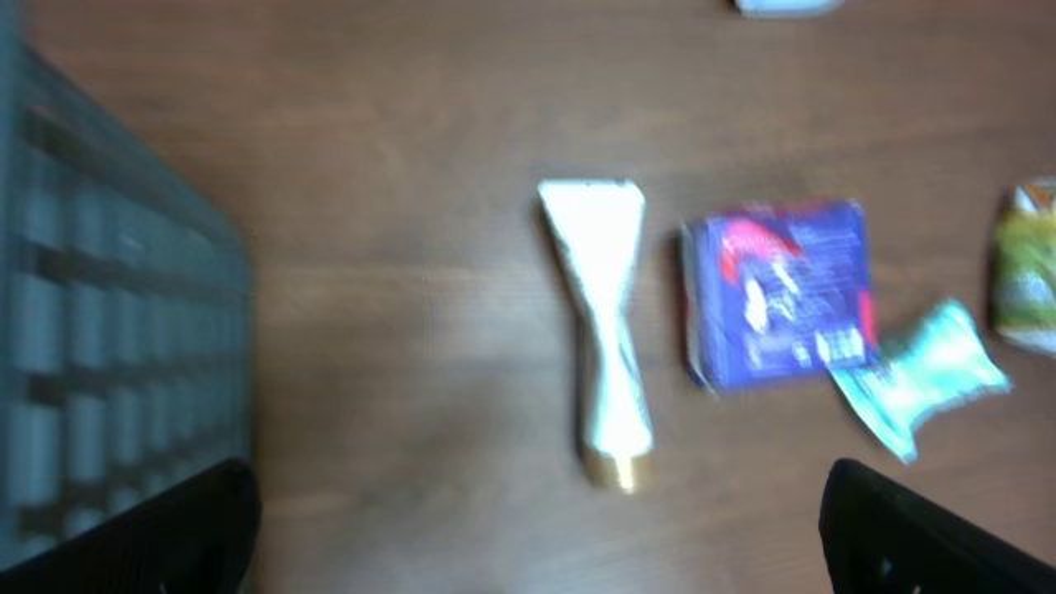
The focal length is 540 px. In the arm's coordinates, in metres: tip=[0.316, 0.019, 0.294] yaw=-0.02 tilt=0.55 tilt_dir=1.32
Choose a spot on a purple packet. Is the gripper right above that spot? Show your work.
Purple packet: at (776, 261)
Spot straight below the gripper: (471, 376)
Gap right in the image ≈ 0.204 m
Gap up in the image ≈ 0.082 m
Image right, in the arm's axes = (cos(yaw), sin(yaw)) = (cos(-0.02), sin(-0.02)) = (1.000, -0.020)
Image up, in the arm's axes = (-sin(yaw), cos(yaw)) = (0.020, 1.000)
Move = gap right × image right + gap up × image up = 0.204 × (1.000, -0.020) + 0.082 × (0.020, 1.000) = (0.206, 0.078) m
New position = tip + move = (0.316, 0.019) + (0.206, 0.078) = (0.522, 0.097) m
Length of the move = √(0.206² + 0.078²) = 0.220 m
Lined up (within 0.02 m)? 0.220 ≥ 0.02, so no
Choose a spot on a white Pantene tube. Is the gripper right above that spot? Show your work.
White Pantene tube: at (596, 208)
Spot straight below the gripper: (471, 376)
Gap right in the image ≈ 0.085 m
Gap up in the image ≈ 0.119 m
Image right, in the arm's axes = (cos(yaw), sin(yaw)) = (cos(-0.02), sin(-0.02)) = (1.000, -0.020)
Image up, in the arm's axes = (-sin(yaw), cos(yaw)) = (0.020, 1.000)
Move = gap right × image right + gap up × image up = 0.085 × (1.000, -0.020) + 0.119 × (0.020, 1.000) = (0.087, 0.117) m
New position = tip + move = (0.316, 0.019) + (0.087, 0.117) = (0.403, 0.136) m
Length of the move = √(0.087² + 0.117²) = 0.146 m
Lined up (within 0.02 m)? 0.146 ≥ 0.02, so no
